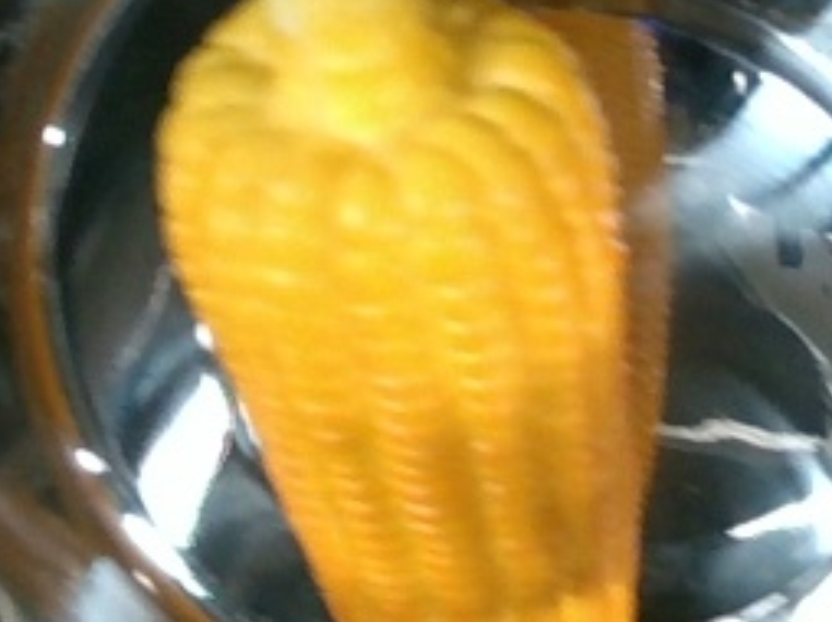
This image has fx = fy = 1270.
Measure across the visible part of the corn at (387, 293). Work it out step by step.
Real size ≈ 5.8 cm
Edge pixels: (226, 367), (617, 190)
Size in the image = √((617 - 226)² + (367 - 190)²) = 429 px
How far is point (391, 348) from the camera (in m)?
0.163
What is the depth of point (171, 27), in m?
0.231
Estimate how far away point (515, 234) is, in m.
0.159
